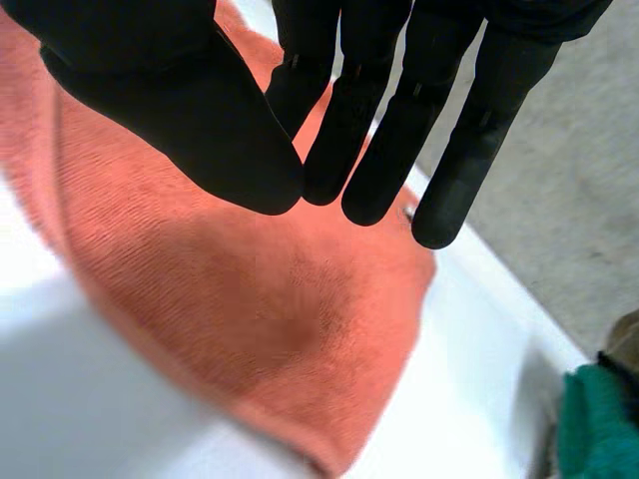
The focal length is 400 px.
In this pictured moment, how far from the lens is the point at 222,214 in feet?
0.771

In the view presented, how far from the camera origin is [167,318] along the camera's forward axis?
0.171 meters

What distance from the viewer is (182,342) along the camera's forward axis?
0.169 meters

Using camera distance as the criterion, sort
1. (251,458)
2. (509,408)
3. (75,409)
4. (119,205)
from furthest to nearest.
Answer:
(509,408), (119,205), (251,458), (75,409)

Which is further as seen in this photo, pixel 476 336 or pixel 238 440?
pixel 476 336

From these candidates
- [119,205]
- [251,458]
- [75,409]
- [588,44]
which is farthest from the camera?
[588,44]

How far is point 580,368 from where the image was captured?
0.377m

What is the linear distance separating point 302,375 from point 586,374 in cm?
30.3

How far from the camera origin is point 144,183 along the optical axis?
207mm

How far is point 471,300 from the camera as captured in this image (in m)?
0.420

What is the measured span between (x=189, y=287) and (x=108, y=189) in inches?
2.50

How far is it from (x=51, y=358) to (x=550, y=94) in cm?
64.3

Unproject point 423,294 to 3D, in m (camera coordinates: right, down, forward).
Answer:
(0.095, 0.052, 0.348)

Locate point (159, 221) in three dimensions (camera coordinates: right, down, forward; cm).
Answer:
(-8.0, -0.8, 20.0)

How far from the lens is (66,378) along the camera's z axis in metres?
0.133

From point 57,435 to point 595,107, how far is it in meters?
0.660

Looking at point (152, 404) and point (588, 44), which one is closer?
point (152, 404)

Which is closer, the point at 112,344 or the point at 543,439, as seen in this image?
the point at 112,344

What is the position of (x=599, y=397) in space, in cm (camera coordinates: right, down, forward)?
(21.7, 12.4, 29.8)

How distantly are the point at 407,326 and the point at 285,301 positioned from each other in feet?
0.375

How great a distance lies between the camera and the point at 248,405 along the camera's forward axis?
17.0 centimetres

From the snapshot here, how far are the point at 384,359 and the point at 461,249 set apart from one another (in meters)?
0.314

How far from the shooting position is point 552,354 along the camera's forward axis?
0.488 metres
